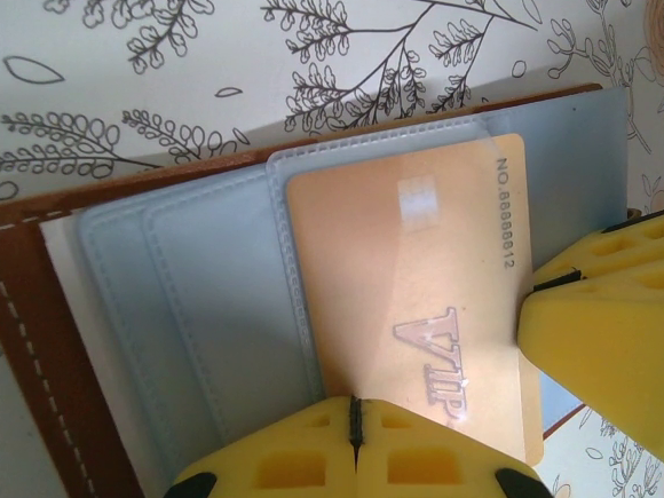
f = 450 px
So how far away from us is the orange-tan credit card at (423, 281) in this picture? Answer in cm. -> 9.3 centimeters.
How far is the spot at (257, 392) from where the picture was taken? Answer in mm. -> 84 millimeters.
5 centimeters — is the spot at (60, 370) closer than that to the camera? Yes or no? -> No.
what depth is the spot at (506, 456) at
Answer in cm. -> 6.5 centimeters.
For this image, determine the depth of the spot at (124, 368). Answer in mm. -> 73 millimeters.
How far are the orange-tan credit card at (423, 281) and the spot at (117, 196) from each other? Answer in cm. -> 5.9 centimeters.
